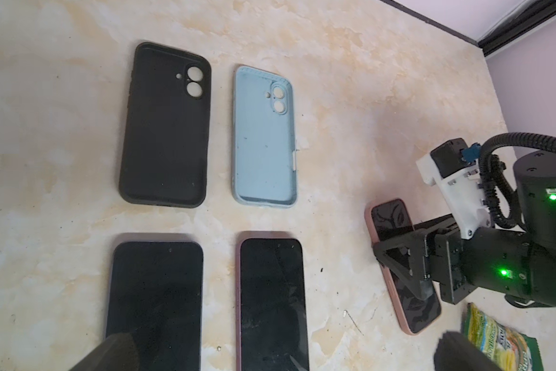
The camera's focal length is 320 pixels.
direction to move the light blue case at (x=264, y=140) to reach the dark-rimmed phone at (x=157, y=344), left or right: left
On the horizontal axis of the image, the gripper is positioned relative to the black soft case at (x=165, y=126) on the right.
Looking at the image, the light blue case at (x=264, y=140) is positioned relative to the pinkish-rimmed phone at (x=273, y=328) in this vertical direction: up.
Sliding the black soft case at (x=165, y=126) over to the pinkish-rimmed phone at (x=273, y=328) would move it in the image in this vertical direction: down.
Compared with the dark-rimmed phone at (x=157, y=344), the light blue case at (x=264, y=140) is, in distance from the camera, farther.
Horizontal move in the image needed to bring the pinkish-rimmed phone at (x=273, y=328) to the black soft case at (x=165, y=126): left.
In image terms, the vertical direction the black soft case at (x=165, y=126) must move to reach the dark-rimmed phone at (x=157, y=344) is down.
